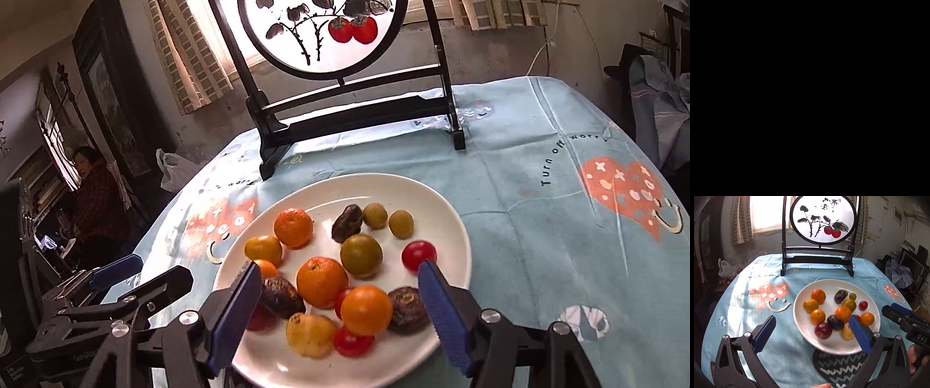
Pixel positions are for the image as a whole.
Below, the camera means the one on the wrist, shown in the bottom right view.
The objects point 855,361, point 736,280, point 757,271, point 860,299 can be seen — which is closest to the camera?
point 855,361

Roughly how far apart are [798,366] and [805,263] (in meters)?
0.47

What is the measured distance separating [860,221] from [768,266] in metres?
0.98

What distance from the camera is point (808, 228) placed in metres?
0.35

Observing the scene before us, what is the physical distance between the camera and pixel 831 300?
29.2cm

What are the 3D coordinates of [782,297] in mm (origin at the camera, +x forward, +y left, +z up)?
(292, 98, -25)

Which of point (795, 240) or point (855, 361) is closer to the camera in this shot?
point (855, 361)

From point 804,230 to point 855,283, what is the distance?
347mm

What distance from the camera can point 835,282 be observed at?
0.33 metres

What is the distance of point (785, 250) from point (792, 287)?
0.20 meters

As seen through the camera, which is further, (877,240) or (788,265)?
(877,240)

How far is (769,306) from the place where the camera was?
0.833 feet

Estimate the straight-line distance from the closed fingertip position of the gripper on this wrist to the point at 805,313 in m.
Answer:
0.12

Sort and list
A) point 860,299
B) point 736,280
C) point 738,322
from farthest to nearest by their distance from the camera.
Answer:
1. point 736,280
2. point 860,299
3. point 738,322

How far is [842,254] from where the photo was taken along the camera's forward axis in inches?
40.86

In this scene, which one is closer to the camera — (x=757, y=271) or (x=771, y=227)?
(x=757, y=271)

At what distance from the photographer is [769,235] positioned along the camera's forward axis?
0.83m

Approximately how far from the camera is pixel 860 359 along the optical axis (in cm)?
14.9

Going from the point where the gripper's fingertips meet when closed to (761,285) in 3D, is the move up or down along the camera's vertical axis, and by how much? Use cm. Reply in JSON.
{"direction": "up", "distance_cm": 5.3}

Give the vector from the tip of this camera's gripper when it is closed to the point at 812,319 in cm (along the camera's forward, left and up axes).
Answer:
(7.7, -0.2, -3.4)

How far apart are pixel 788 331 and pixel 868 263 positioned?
0.67 metres

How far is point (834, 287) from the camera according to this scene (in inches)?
12.77

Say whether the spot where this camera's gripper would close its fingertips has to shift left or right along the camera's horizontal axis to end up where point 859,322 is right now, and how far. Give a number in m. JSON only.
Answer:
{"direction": "right", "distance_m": 0.054}

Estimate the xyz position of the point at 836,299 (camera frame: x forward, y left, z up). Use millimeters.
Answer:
(281, -77, -33)

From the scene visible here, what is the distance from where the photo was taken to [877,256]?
1.04m

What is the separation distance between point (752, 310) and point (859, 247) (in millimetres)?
1243

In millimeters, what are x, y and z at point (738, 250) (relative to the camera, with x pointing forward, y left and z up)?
(845, 999, 537)
